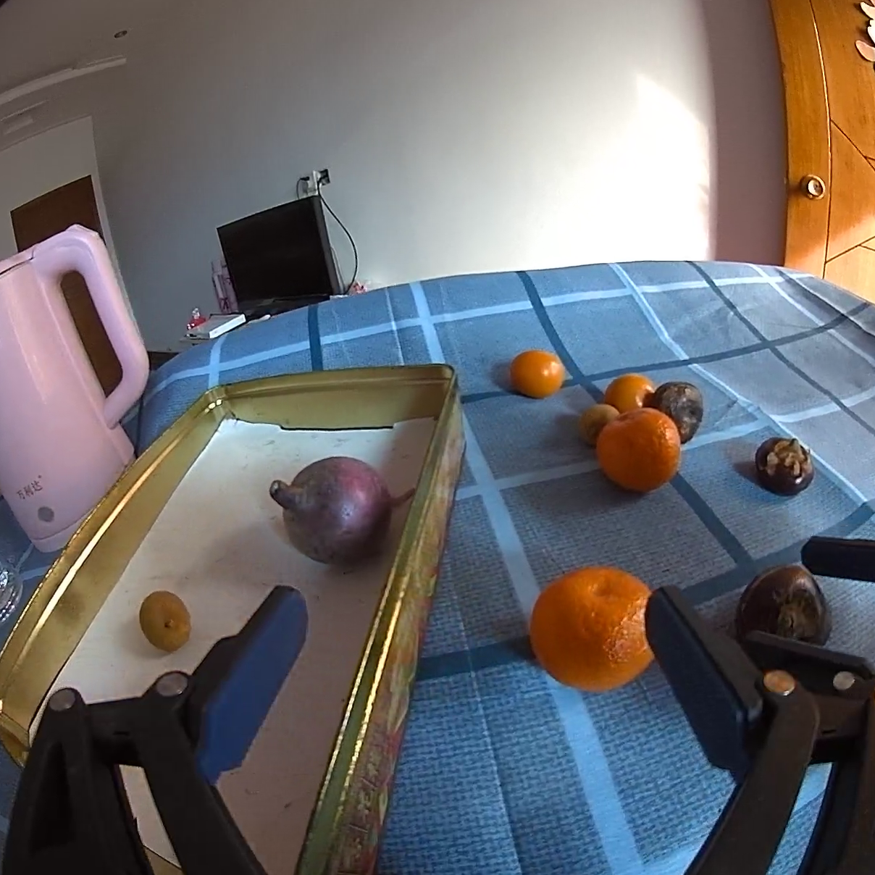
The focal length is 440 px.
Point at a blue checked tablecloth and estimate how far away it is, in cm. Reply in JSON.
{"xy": [632, 771], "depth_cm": 11.8}
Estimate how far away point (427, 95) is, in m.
1.10
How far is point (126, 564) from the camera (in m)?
0.21
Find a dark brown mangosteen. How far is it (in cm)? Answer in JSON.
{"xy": [784, 604], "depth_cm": 13.0}
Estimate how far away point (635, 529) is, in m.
0.21
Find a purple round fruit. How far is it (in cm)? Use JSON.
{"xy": [335, 510], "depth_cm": 17.9}
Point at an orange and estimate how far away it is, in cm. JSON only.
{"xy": [592, 627], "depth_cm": 13.1}
